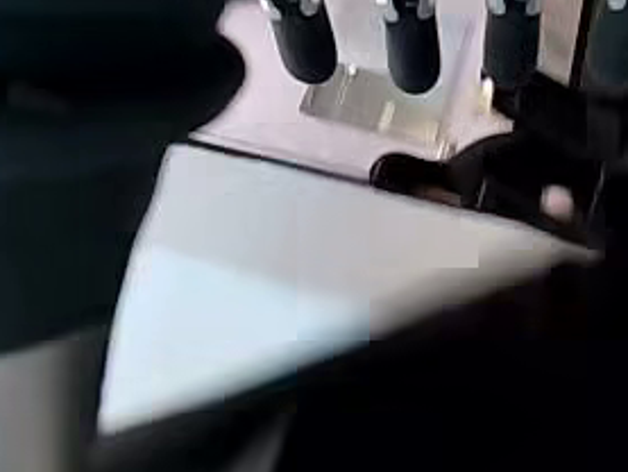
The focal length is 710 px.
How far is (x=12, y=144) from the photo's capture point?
71 mm

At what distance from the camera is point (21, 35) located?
0.222 feet

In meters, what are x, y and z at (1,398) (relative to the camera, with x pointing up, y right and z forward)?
(-0.021, -0.040, 0.100)

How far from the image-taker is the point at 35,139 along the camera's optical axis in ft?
0.24

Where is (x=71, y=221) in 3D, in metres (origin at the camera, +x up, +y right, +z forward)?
(0.002, -0.027, 0.086)

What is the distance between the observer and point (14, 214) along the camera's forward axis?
82 mm

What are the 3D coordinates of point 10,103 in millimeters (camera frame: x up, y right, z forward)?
(12, -28, 70)

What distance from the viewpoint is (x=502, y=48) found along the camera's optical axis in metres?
0.20

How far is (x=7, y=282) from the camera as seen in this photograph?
0.09 m

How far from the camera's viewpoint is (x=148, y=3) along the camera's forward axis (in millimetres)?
67

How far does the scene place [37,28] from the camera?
0.222 ft

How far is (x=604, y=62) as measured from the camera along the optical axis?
7.30 inches
